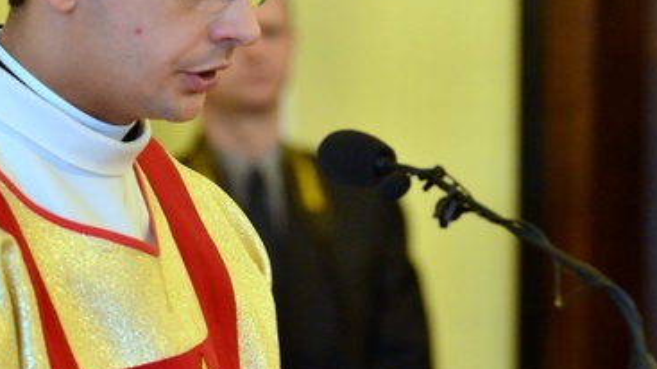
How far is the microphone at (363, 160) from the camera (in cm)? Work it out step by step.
Edges: (317, 150), (410, 178)
True size across the line of sight ≈ 10.5 cm
Size in the image = √((410 - 317)² + (178 - 150)²) = 97 px
Focal length ≈ 3910 px
Distance = focal length × true size / size in the image = 3910 × 10.5 / 97 = 423.2 cm
